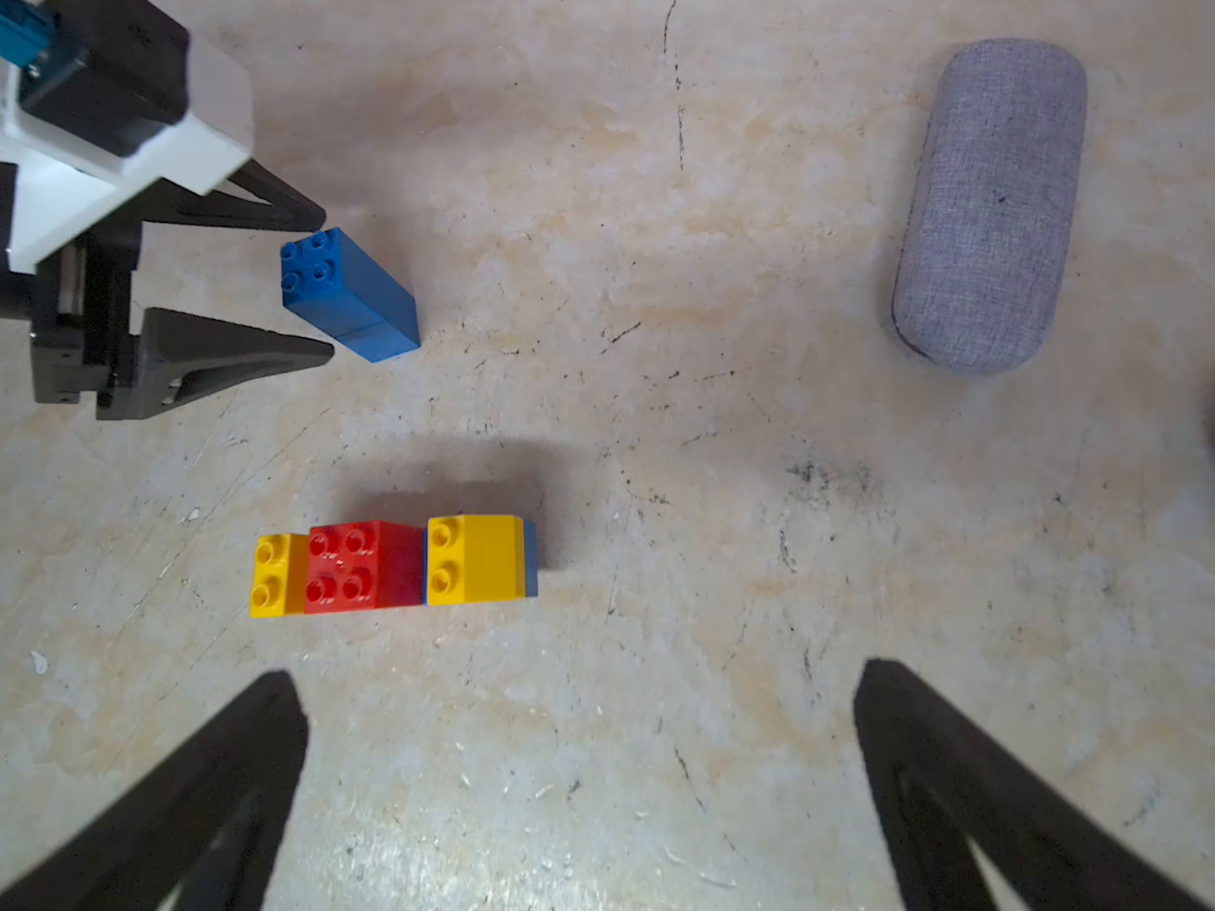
the grey fabric case distance from viewpoint: 26 centimetres
est. length of the grey fabric case: 16 centimetres
